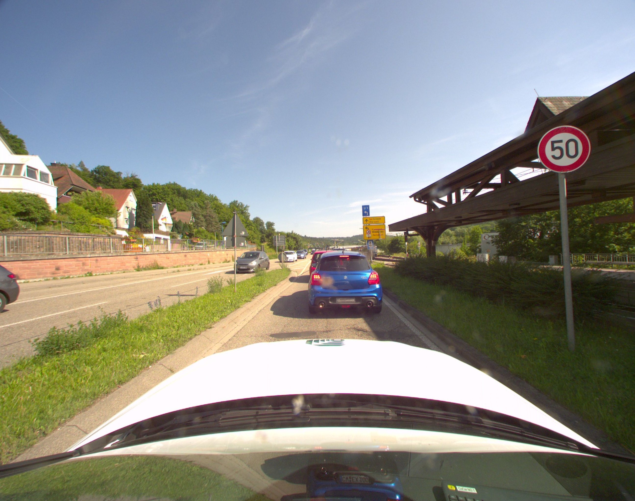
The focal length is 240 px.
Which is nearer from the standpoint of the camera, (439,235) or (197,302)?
(197,302)

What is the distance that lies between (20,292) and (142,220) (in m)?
54.6

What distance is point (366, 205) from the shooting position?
19.4 meters

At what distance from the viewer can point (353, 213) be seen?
19420mm

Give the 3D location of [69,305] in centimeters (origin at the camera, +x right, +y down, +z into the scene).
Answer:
(-742, 165, 700)

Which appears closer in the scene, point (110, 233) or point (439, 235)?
point (439, 235)

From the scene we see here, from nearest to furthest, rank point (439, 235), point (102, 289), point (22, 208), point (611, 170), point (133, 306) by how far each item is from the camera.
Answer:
point (611, 170)
point (133, 306)
point (102, 289)
point (439, 235)
point (22, 208)

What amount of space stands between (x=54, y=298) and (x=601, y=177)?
49.5 feet

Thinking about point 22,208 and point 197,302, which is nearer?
point 197,302

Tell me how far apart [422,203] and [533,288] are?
9150 millimetres

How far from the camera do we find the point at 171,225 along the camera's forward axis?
69.9m

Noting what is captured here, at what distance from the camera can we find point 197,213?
71.7m

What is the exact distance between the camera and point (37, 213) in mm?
17226

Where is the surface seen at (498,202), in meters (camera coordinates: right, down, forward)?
(4.68, -1.23, 6.28)

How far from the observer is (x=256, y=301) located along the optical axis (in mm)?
6736

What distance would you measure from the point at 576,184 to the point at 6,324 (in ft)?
39.7

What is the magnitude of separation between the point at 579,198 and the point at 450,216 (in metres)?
3.09

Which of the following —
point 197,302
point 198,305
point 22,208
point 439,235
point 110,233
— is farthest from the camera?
point 110,233

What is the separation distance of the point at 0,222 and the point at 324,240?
22.8 m

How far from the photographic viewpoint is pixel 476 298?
6.01m

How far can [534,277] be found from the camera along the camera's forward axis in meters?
4.48

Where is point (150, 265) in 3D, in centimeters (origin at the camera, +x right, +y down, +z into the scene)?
(-1320, 124, 1823)

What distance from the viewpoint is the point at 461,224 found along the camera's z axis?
1240cm
